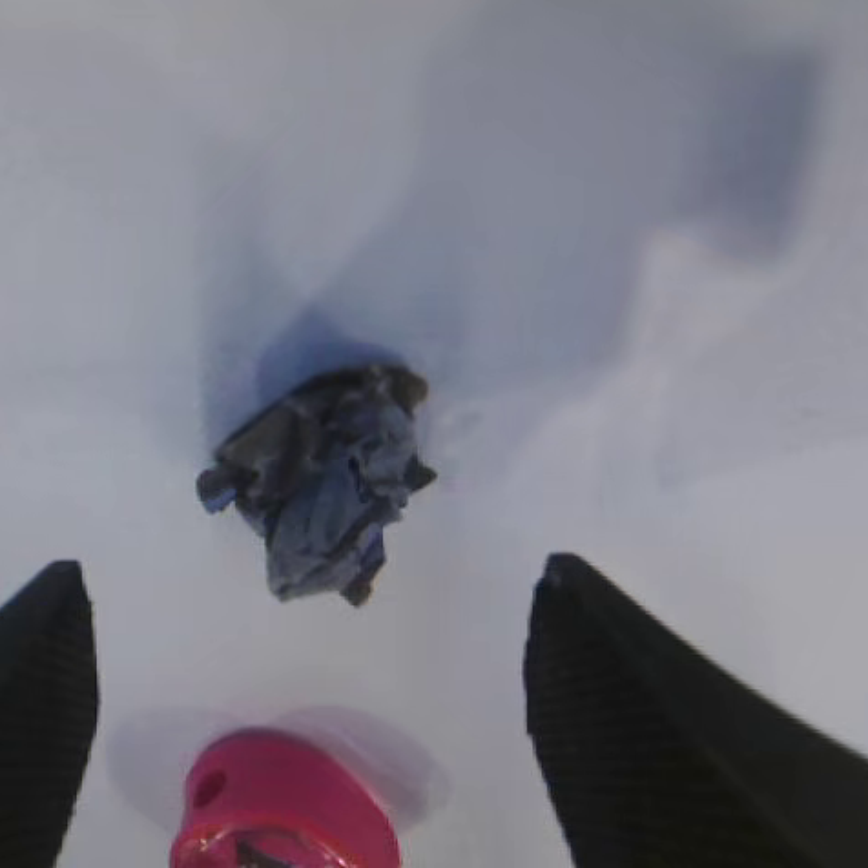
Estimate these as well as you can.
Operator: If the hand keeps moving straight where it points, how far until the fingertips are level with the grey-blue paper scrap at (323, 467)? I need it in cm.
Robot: 1.2 centimeters
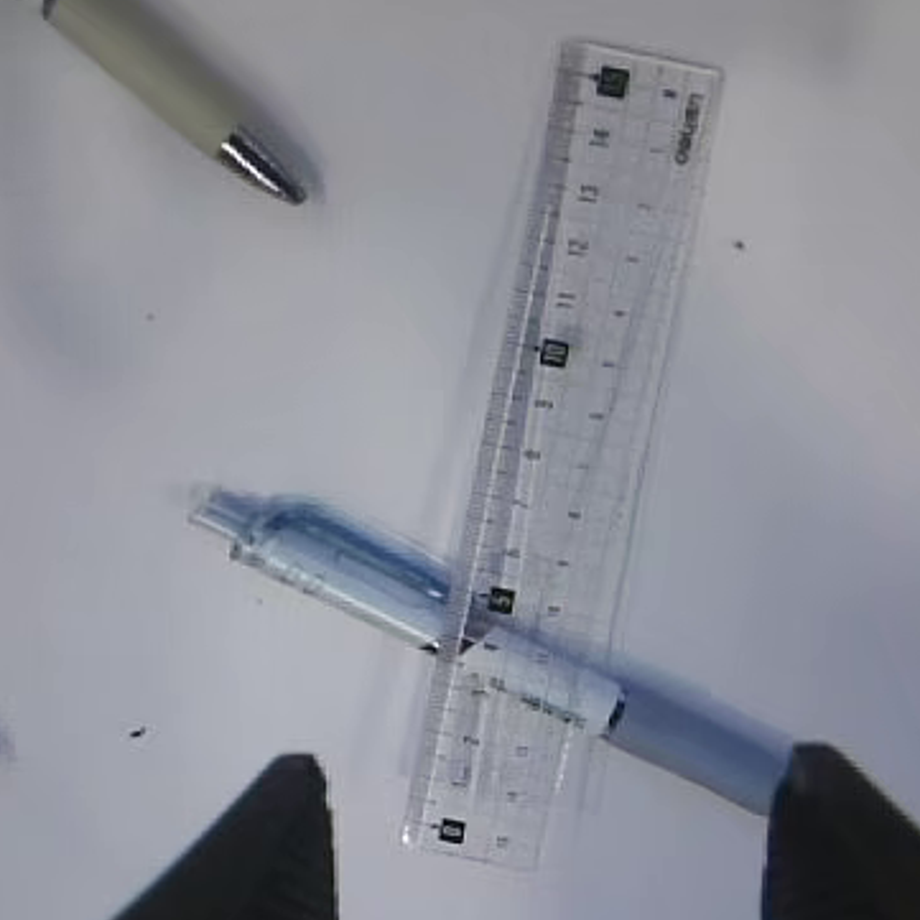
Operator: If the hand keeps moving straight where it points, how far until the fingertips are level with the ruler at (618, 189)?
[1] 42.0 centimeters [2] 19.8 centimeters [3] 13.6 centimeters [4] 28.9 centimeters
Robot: [3] 13.6 centimeters
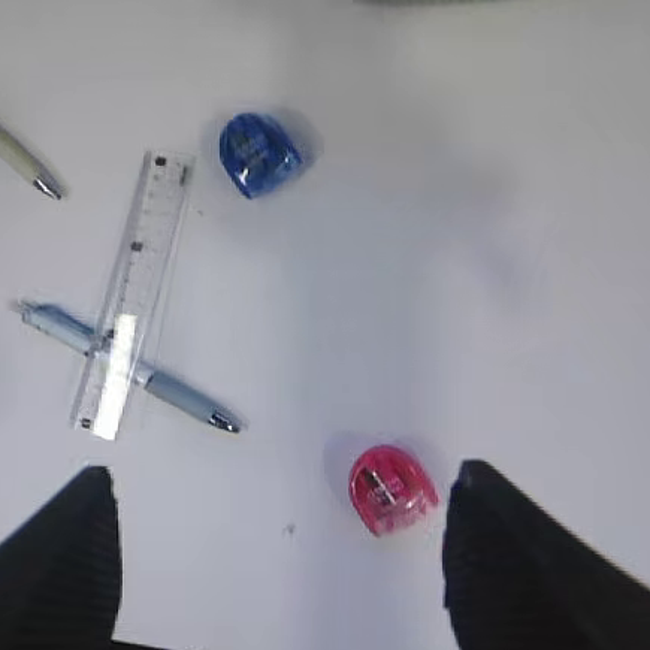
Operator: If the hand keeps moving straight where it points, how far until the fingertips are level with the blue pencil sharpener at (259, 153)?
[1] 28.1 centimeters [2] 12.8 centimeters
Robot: [1] 28.1 centimeters
